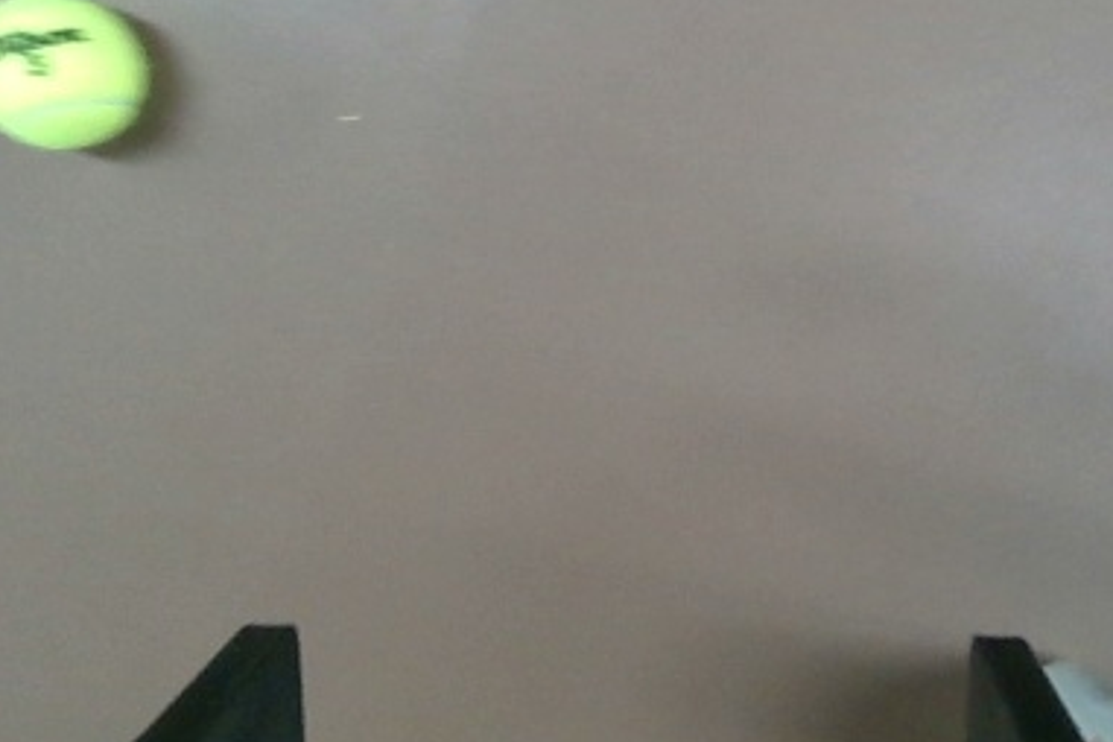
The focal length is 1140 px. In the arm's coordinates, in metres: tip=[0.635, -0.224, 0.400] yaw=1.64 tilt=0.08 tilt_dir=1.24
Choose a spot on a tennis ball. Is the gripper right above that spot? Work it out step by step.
Tennis ball: pixel (51, 65)
Where the gripper would land: (625, 300)
Error right in the picture: about -0.235 m
Error up in the picture: about 0.116 m
Picture right, in the arm's axes = (cos(yaw), sin(yaw)) = (cos(1.64), sin(1.64)) = (-0.069, 0.998)
Picture up, in the arm's axes = (-sin(yaw), cos(yaw)) = (-0.998, -0.069)
Move = error right * picture right + error up * picture up = -0.235 * (-0.069, 0.998) + 0.116 * (-0.998, -0.069) = (-0.100, -0.243) m
New position = tip + move = (0.635, -0.224) + (-0.100, -0.243) = (0.535, -0.467) m
Length of the move = sqrt((-0.100)^2 + (-0.243)^2) = 0.263 m
Lined up (within 0.02 m)? 0.263 >= 0.02, so no
